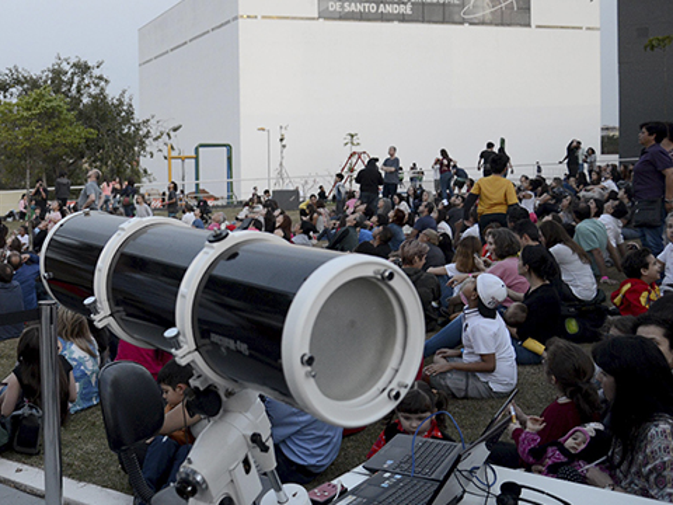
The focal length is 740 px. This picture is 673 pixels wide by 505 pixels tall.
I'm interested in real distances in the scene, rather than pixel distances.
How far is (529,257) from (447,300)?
5.30 feet

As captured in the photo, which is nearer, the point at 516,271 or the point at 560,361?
the point at 560,361

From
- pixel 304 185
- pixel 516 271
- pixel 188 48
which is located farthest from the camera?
pixel 188 48

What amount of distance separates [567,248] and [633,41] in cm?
2624

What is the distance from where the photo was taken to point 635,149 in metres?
30.5

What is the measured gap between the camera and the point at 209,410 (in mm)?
1685

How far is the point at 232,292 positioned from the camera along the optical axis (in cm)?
153

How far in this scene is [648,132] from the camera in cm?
775

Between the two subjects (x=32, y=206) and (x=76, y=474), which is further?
(x=32, y=206)

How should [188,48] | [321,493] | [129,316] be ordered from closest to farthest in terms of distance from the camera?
[129,316] < [321,493] < [188,48]

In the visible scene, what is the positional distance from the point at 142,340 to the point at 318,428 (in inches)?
82.9

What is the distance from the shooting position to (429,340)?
6.07m

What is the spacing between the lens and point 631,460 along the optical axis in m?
2.72

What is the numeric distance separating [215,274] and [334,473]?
2.88 metres

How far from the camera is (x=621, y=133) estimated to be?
3107 cm

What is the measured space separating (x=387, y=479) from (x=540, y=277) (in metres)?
3.81

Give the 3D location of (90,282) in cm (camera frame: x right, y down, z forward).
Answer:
(-68, 8, 202)

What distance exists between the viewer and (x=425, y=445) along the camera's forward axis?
2632 mm

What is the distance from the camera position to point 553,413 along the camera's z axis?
365 cm

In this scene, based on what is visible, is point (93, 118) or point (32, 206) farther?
point (93, 118)

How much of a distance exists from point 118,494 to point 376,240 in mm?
5230

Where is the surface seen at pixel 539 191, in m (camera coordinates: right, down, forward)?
(4.03, -1.21, 14.95)

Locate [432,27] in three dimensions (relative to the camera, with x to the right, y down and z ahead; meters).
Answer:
(4.46, -10.49, 34.80)
